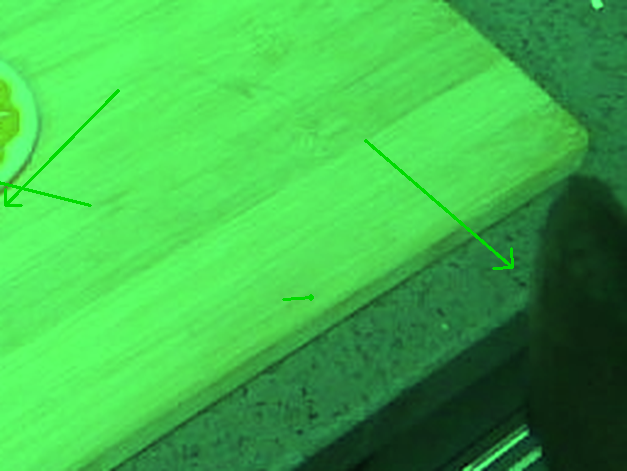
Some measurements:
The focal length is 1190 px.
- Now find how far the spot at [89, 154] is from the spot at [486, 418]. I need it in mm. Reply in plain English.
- I'd say 147 millimetres.
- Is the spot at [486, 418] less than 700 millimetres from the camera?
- Yep
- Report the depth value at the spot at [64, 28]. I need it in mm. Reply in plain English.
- 369 millimetres from the camera.
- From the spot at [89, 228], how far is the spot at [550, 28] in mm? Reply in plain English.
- 163 millimetres
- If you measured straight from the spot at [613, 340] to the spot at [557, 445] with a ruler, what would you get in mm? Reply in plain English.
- approx 12 millimetres
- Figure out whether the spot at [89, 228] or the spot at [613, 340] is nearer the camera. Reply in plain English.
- The spot at [613, 340] is closest.
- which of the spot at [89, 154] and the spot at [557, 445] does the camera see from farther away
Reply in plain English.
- The spot at [89, 154] is further away.
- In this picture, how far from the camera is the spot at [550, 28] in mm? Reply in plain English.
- It's roughly 391 millimetres from the lens.
